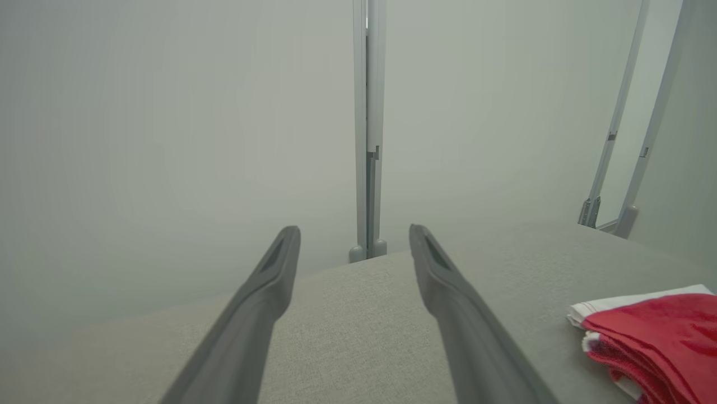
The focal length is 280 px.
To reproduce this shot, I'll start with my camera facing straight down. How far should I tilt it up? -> ~74°
